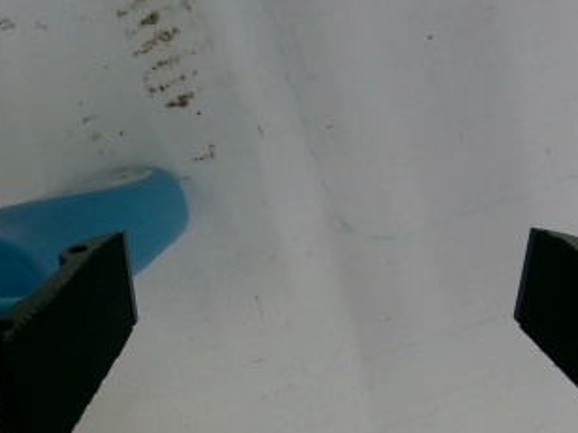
What distance is the point at [433, 262] from the camera at? Report lengths in inches. Answer in a sentence. Judging by eye, the point at [433, 262] is 9.9 inches from the camera.
Estimate the camera's range to the point at [296, 328]. Report lengths in inches. Answer in a sentence. The camera is separated from the point at [296, 328] by 10.3 inches.
If I drew a straight line from the point at [179, 157] to the point at [505, 292], how long would it be? Report lengths in inches. Answer in a sentence. The distance separating the point at [179, 157] and the point at [505, 292] is roughly 8.5 inches.
If I'm looking through this camera, how far away is the point at [537, 142]? Report lengths in inches. Answer in a sentence. From the viewpoint of this photo, the point at [537, 142] is 9.3 inches away.
The point at [337, 98] or the point at [516, 375], which one's closer? Answer in a sentence. Of the point at [516, 375] and the point at [337, 98], nearest the camera position is the point at [337, 98].
how far away is the point at [179, 157] from the camera in this shot
Report lengths in inches. Answer in a sentence. From the viewpoint of this photo, the point at [179, 157] is 9.4 inches away.
How far is the point at [337, 98] to the point at [537, 142]? Report lengths in inches. Answer in a sentence. The point at [337, 98] and the point at [537, 142] sit about 4.6 inches from each other.
